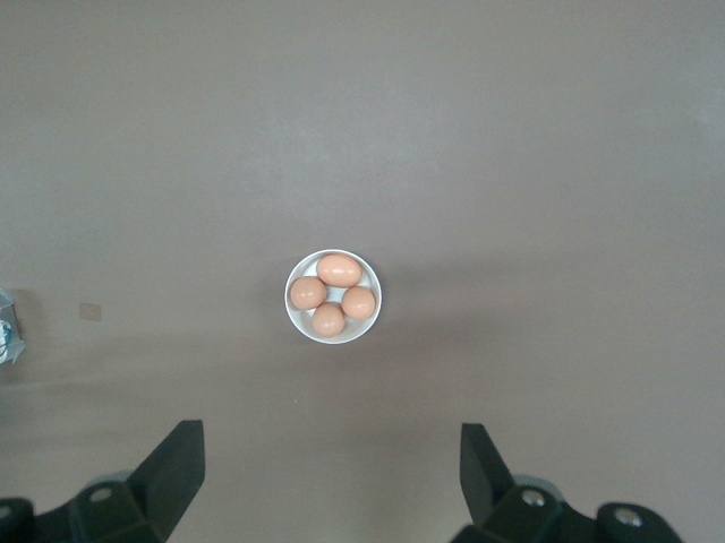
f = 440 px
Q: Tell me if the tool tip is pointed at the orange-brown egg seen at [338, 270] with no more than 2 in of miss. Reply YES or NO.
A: YES
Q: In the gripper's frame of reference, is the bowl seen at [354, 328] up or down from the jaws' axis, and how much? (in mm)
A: down: 56 mm
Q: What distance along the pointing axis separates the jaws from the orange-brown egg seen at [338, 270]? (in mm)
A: about 383 mm
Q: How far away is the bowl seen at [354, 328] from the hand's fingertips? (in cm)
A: about 39.4 cm
